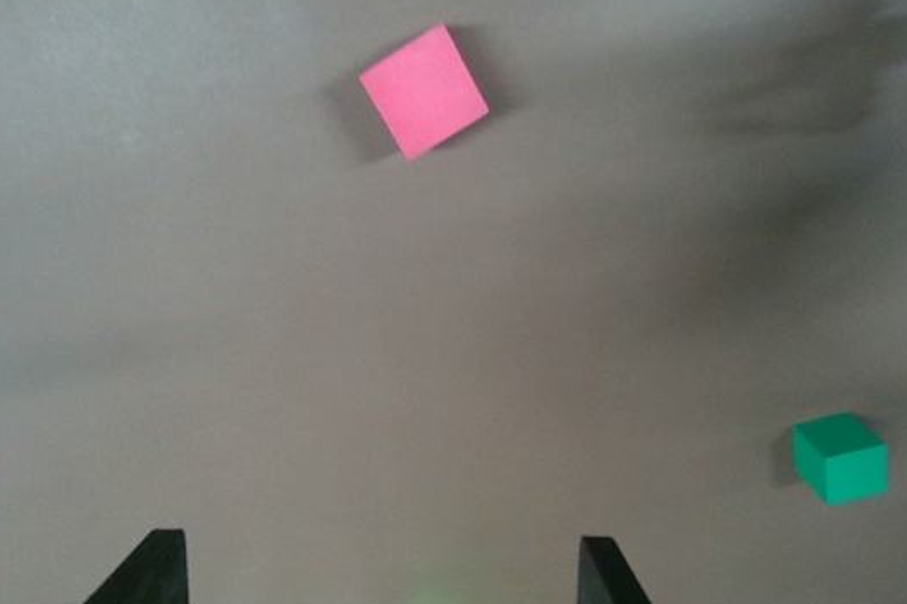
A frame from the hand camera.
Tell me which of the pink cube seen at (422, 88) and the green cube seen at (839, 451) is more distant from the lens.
That would be the green cube.

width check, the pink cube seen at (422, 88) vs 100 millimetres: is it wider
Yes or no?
no

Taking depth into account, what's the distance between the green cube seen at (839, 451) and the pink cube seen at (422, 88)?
approx 43.6 centimetres

